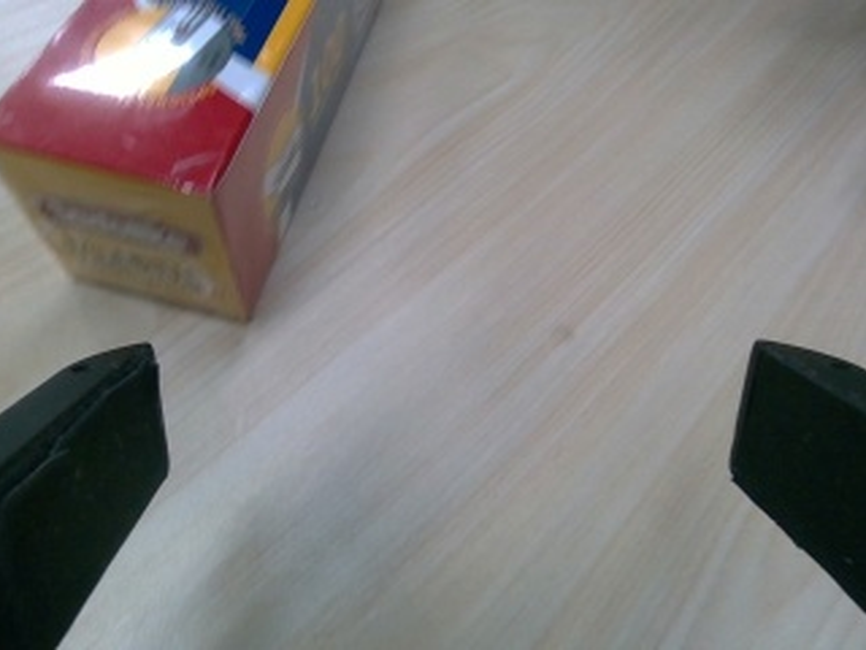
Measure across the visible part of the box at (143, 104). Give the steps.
True size ≈ 7.3 cm
Opposite edges: (37, 60), (308, 172)
Apparent size = √((308 − 37)² + (172 − 60)²) = 293 px
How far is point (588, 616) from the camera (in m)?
0.138
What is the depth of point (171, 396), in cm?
15.3
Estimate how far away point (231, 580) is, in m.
0.134
